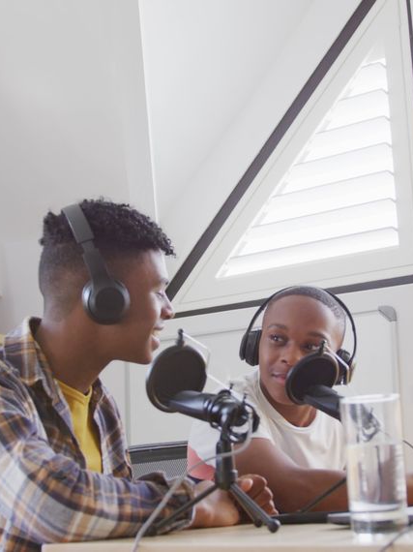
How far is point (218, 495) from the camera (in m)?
0.98
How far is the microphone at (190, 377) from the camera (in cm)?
107.2
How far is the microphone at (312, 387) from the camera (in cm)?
114.2
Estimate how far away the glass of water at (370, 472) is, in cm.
80.3
